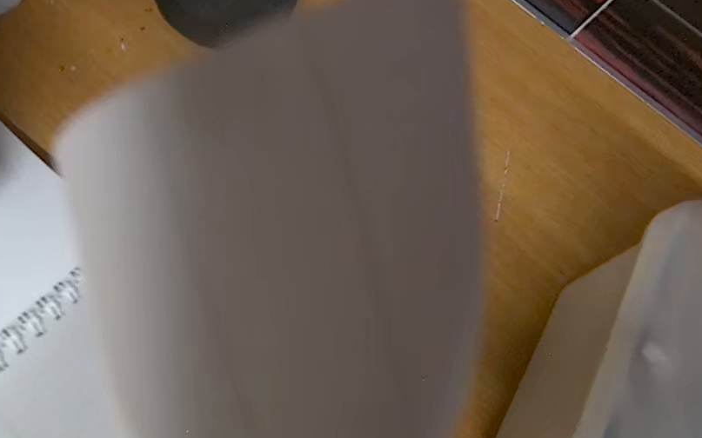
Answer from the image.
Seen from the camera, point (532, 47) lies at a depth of 17.7 in.
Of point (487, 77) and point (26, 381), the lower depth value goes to point (26, 381).
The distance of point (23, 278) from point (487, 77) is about 12.3 in.
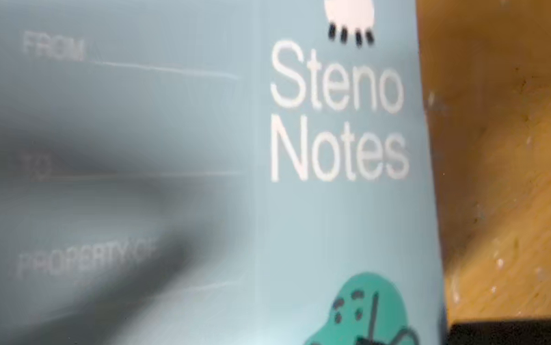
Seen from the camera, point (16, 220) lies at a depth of 3.5 in.
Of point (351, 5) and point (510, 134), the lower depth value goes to point (351, 5).
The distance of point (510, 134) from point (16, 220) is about 10.1 in.
